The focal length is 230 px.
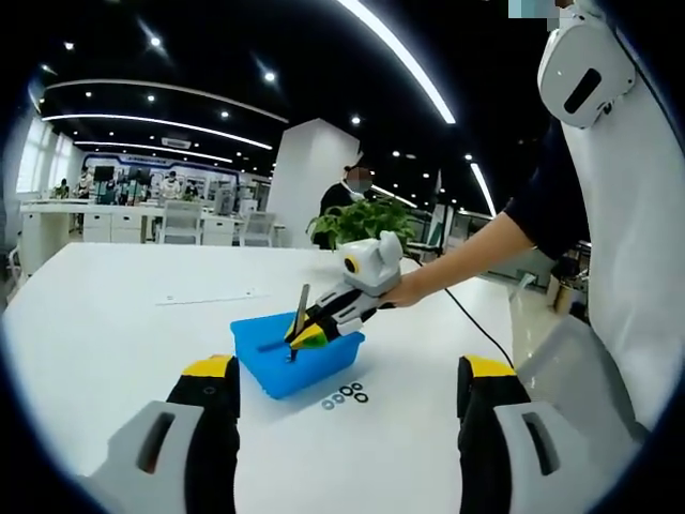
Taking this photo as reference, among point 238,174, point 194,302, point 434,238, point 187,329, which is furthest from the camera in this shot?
point 238,174

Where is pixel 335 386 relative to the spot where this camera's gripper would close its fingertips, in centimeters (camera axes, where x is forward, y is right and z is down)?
(15.3, -1.9, 11.3)

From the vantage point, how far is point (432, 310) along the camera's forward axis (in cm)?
66.8

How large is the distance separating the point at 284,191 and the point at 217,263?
3.076 meters

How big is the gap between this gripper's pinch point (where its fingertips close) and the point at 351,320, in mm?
165

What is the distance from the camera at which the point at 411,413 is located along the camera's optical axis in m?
0.229

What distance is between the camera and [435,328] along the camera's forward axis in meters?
0.523

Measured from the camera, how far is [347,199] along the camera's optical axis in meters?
1.687

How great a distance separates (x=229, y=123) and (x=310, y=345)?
5082 mm

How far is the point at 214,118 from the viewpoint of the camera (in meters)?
3.357

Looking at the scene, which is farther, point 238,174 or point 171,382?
point 238,174

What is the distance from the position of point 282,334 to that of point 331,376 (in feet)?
0.357

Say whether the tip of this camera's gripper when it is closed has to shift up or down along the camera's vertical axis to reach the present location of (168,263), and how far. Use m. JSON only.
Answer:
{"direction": "up", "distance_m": 0.040}

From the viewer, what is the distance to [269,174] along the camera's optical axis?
5530mm

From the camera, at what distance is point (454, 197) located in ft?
17.189

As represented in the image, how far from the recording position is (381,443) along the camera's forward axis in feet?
0.581

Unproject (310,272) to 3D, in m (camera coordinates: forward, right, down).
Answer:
(0.847, -0.137, 0.055)

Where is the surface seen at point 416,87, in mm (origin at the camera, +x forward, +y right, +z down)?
(2240, 913, -2239)

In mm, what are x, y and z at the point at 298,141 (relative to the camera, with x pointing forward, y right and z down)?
(3391, -828, -1955)

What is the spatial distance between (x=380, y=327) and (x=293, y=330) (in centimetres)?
25.5

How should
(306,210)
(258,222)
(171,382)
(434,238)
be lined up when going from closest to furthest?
(171,382) → (434,238) → (258,222) → (306,210)

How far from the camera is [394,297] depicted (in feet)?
1.031

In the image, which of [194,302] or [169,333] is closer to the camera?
[169,333]

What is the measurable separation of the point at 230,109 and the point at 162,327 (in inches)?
174.90

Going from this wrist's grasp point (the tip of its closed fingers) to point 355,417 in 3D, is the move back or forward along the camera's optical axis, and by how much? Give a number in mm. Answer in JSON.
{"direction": "forward", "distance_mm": 100}

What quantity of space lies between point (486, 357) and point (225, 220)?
2756 mm
